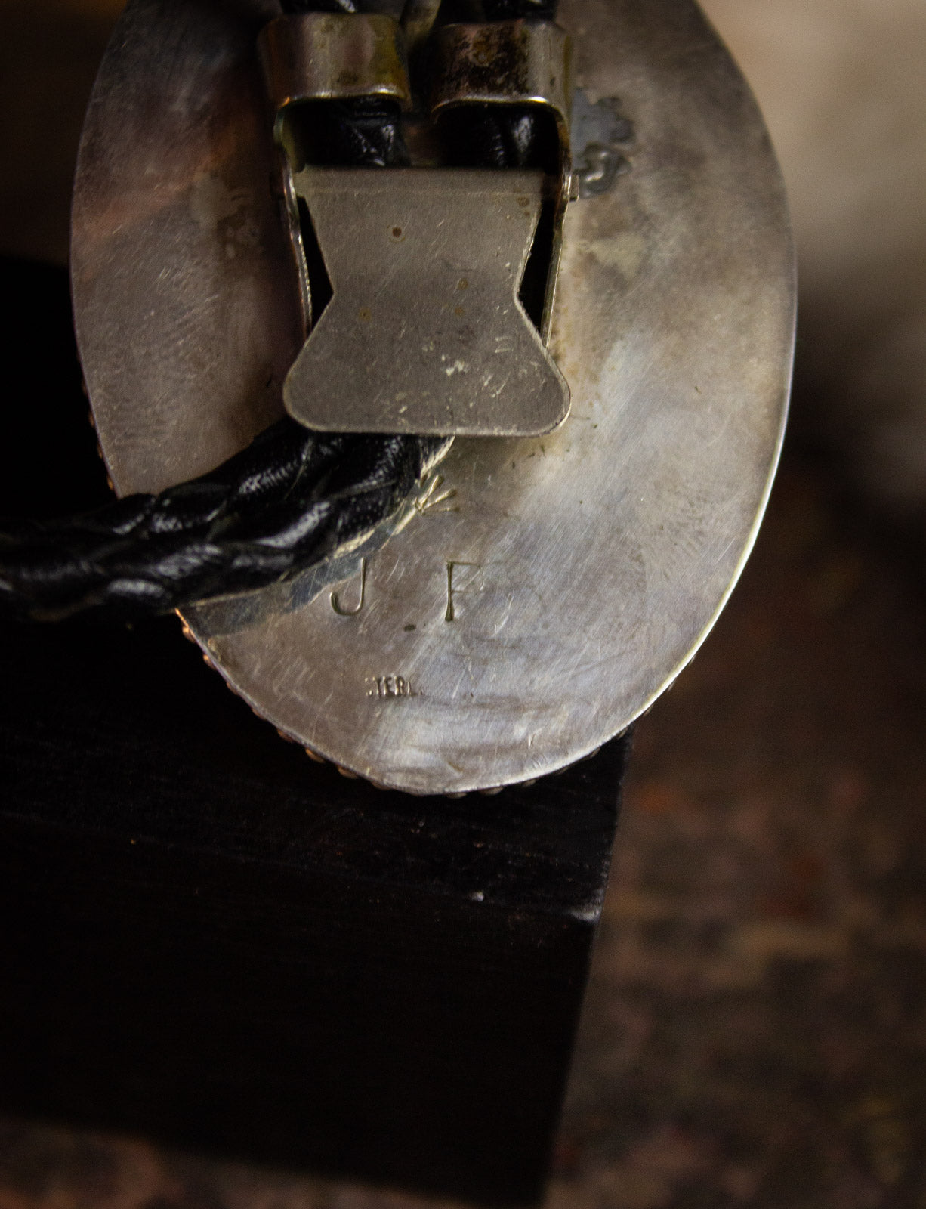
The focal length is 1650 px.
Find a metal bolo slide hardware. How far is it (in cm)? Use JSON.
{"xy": [423, 235], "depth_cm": 10.0}
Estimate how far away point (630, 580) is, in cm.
10.6
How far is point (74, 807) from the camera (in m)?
0.113
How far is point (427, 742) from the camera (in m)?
0.104
